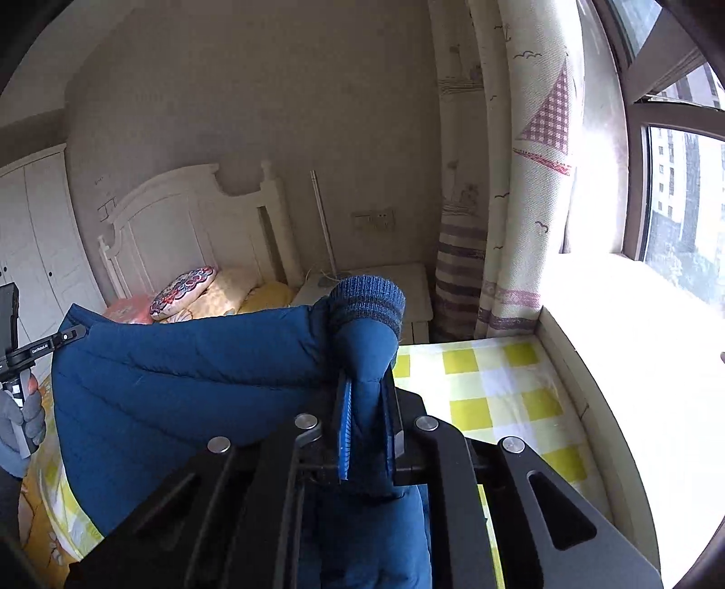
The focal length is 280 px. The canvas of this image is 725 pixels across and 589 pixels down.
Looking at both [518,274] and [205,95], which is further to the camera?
[205,95]

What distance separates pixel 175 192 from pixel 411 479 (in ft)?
4.954

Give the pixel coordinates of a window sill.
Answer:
(635,362)

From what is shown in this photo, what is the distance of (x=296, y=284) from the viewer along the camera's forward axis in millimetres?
1244

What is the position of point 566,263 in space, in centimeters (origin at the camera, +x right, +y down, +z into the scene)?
(48.3, -8.9, 54.1)

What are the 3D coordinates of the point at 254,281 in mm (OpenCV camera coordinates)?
(-511, -91, 1234)

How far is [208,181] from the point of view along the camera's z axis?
1.046 meters

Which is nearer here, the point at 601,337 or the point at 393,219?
the point at 601,337

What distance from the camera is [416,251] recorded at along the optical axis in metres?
1.157

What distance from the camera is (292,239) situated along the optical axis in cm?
117.0

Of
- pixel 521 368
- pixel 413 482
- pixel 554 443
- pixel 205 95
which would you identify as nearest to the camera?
pixel 413 482

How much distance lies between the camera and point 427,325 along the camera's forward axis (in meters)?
0.867

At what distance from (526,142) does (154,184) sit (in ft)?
5.141

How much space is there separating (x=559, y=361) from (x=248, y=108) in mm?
1337

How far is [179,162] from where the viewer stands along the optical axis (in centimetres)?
104.8

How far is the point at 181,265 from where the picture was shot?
1.293 meters

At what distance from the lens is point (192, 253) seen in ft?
4.098

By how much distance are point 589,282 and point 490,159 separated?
0.341 m
